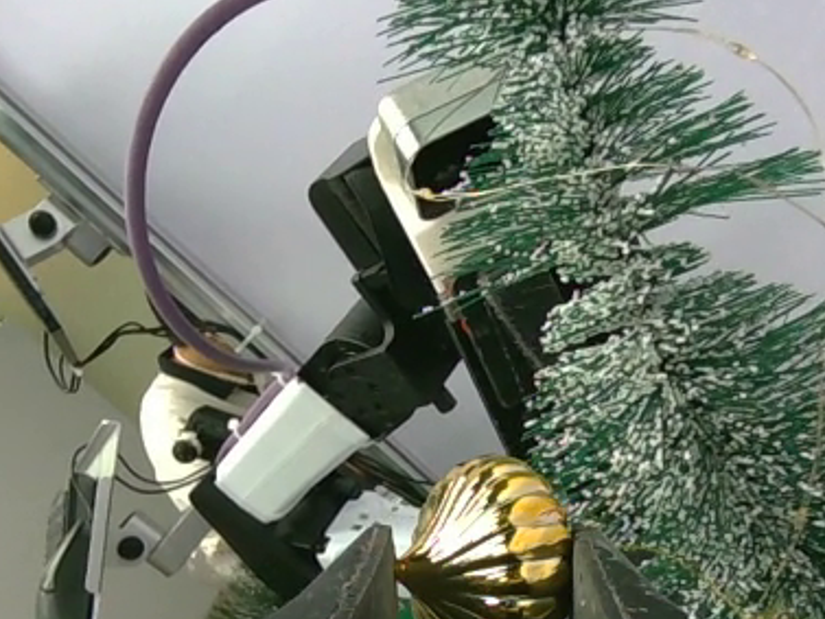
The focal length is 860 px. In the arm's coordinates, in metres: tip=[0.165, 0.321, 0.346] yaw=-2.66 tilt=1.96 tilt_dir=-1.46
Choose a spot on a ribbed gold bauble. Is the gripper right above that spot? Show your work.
Ribbed gold bauble: at (486, 571)
Going straight down, the gripper lands at: (477, 549)
Offset right in the image ≈ 0.004 m
Offset up in the image ≈ -0.016 m
Image right, in the arm's axes = (cos(yaw), sin(yaw)) = (cos(-2.66), sin(-2.66)) = (-0.886, -0.463)
Image up, in the arm's axes = (-sin(yaw), cos(yaw)) = (0.463, -0.886)
Move = offset right × image right + offset up × image up = 0.004 × (-0.886, -0.463) + (-0.016) × (0.463, -0.886) = (-0.011, 0.012) m
Goal = tip + move = (0.165, 0.321) + (-0.011, 0.012) = (0.154, 0.333) m
Distance to move = √((-0.011)² + 0.012²) = 0.016 m
Lined up (within 0.02 m)? 0.016 < 0.02, so yes
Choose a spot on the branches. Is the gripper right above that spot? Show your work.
Branches: at (742, 429)
Going straight down, the gripper lands at: (477, 549)
Offset right in the image ≈ 0.048 m
Offset up in the image ≈ 0.035 m
Image right, in the arm's axes = (cos(yaw), sin(yaw)) = (cos(-2.66), sin(-2.66)) = (-0.886, -0.463)
Image up, in the arm's axes = (-sin(yaw), cos(yaw)) = (0.463, -0.886)
Move = offset right × image right + offset up × image up = 0.048 × (-0.886, -0.463) + 0.035 × (0.463, -0.886) = (-0.026, -0.053) m
Goal = tip + move = (0.165, 0.321) + (-0.026, -0.053) = (0.139, 0.268) m
Distance to move = √((-0.026)² + (-0.053)²) = 0.059 m
Lined up (within 0.02 m)? 0.059 ≥ 0.02, so no
